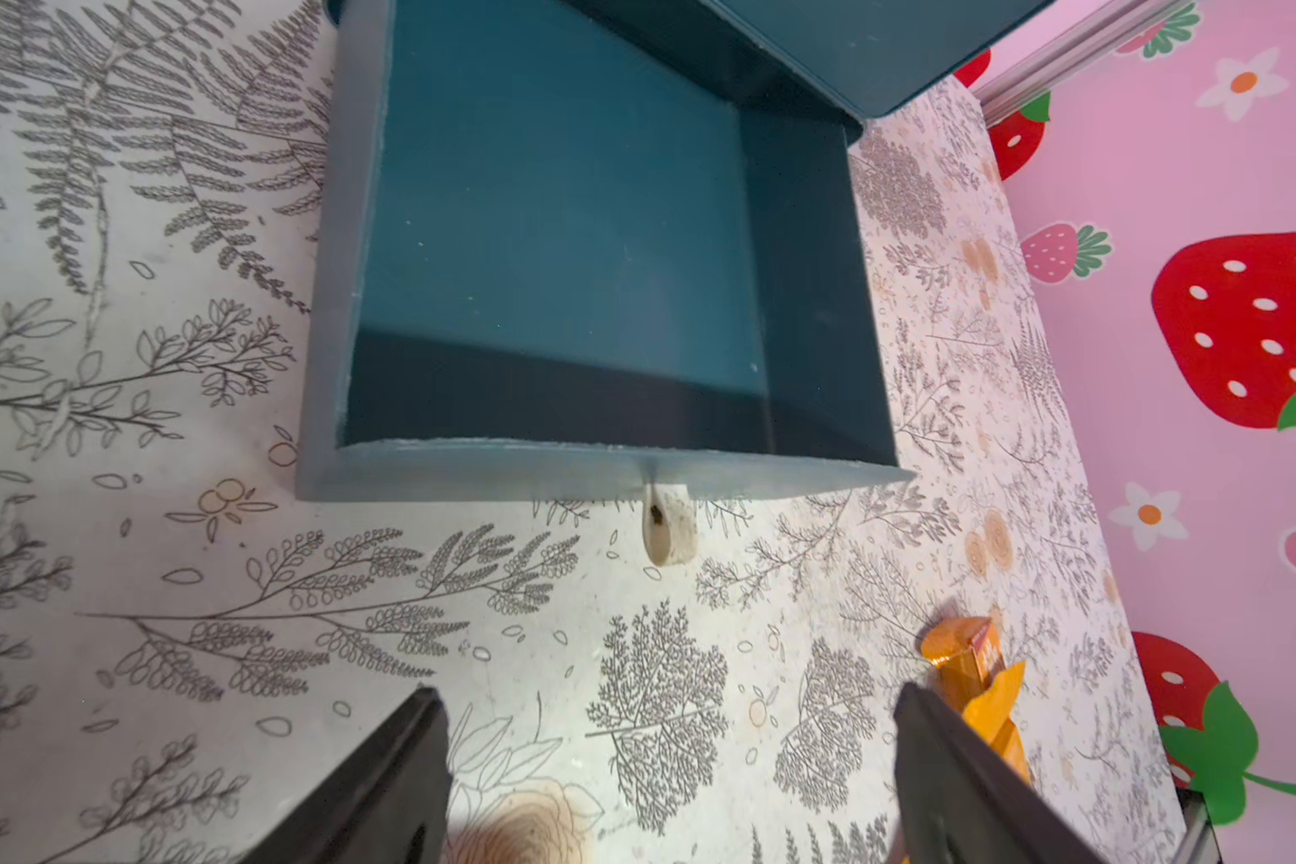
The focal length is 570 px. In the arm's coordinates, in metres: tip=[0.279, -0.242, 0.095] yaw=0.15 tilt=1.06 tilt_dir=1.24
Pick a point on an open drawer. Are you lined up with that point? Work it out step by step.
Open drawer: pixel (556, 228)
Spot straight below the gripper: (488, 687)
Error right in the picture ≈ 0.000 m
Error up in the picture ≈ 0.133 m
Picture right, in the arm's axes = (cos(yaw), sin(yaw)) = (cos(0.15), sin(0.15)) = (0.989, 0.149)
Picture up, in the arm's axes = (-sin(yaw), cos(yaw)) = (-0.149, 0.989)
Move = error right × picture right + error up × picture up = 0.000 × (0.989, 0.149) + 0.133 × (-0.149, 0.989) = (-0.020, 0.132) m
Target = tip + move = (0.279, -0.242) + (-0.020, 0.132) = (0.259, -0.110) m
Distance to move = √((-0.020)² + 0.132²) = 0.134 m
Lined up (within 0.02 m)? 0.134 ≥ 0.02, so no
